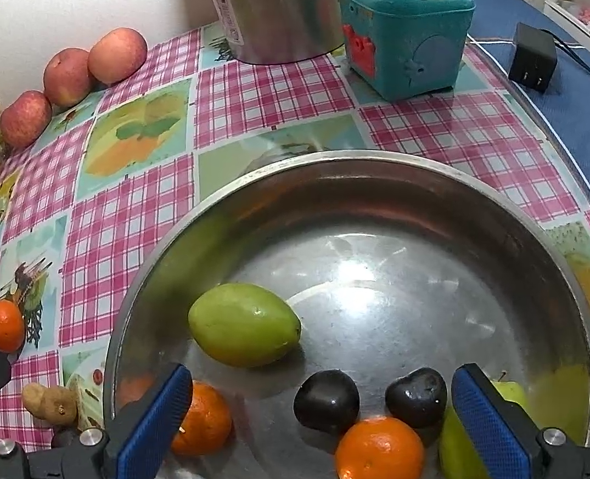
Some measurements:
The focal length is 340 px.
[INFO] pixel [88, 325] z-depth: 189mm
[INFO] pixel [547, 412] z-depth: 107mm
[INFO] pixel [301, 90] z-depth: 250mm
[INFO] pixel [574, 310] z-depth: 110mm
[INFO] pixel [68, 194] z-depth: 254mm
[INFO] pixel [341, 75] z-depth: 253mm
[INFO] pixel [449, 88] depth (from camera): 229mm
